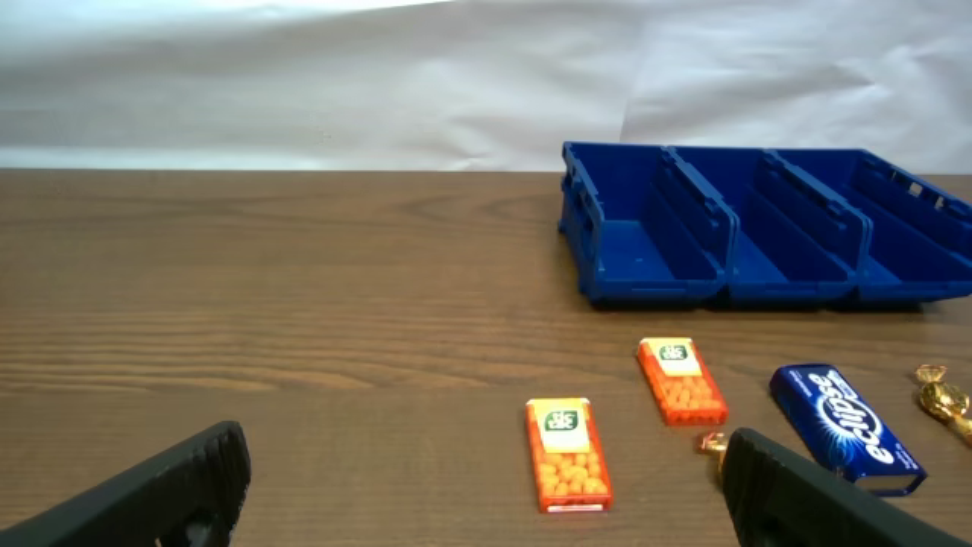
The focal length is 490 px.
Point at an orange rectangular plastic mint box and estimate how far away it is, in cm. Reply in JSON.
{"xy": [562, 427], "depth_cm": 27.9}
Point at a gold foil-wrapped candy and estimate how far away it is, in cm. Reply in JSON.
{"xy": [943, 400], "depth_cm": 30.6}
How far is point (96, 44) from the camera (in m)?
0.524
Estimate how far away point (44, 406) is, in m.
0.297
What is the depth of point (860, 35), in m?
0.529
